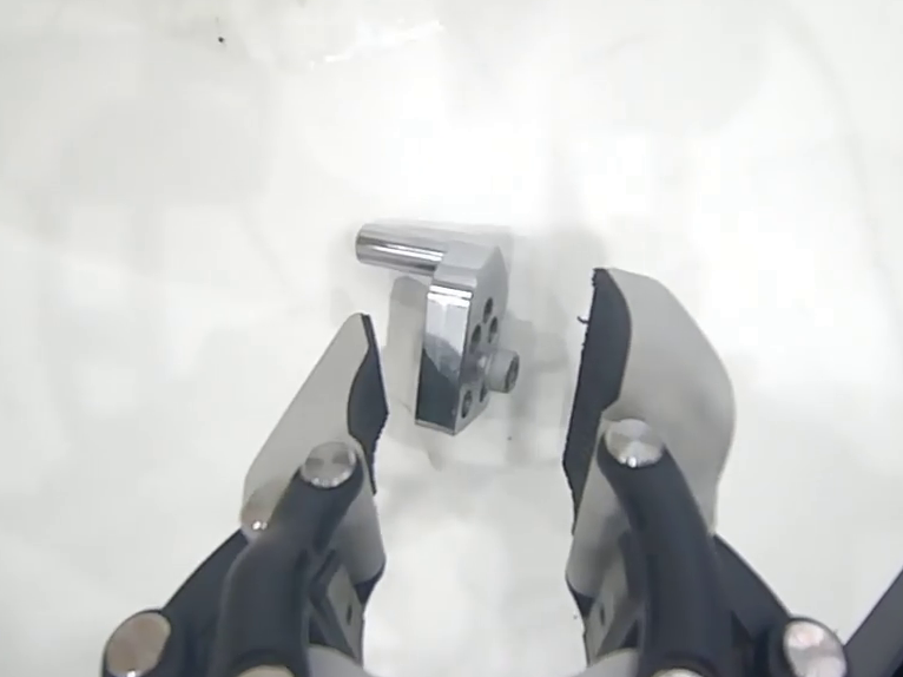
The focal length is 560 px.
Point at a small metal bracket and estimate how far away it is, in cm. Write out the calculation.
Position in the image: (468, 365)
Edge pixels: (420, 229), (484, 407)
Apparent span = √((484 − 420)² + (407 − 229)²) = 189 px
True span ≈ 4.3 cm
Depth = focal length × true span / apparent span = 560 × 4.3 / 189 = 12.7 cm
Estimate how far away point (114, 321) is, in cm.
14.3
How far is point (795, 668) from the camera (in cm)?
6.2
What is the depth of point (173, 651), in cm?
6.6
